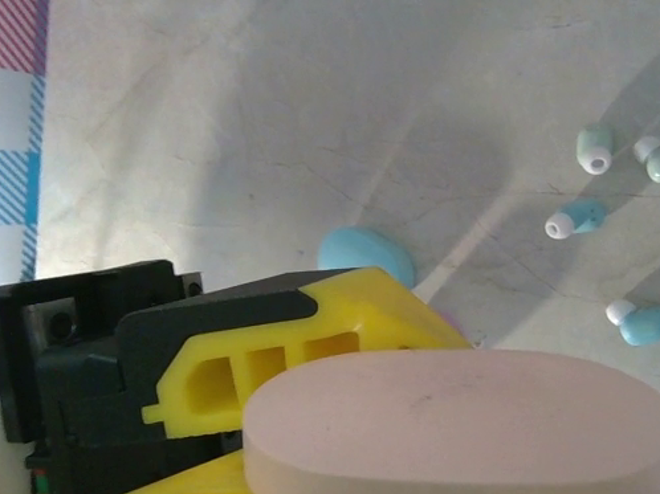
**Question:** farther from camera: pixel (533, 348) or the pink charging case at (460, 445)?
**Answer:** pixel (533, 348)

**Question:** Give the 3D distance separating pixel (25, 380) and the pink charging case at (460, 445). [mm] Number only.
**Answer:** 123

**Question:** Are the camera and pixel (25, 380) separated by more than 280 mm?
**Answer:** no

**Question:** I want to know how far pixel (439, 409) is from the camera. [mm] Number only.
**Answer:** 73

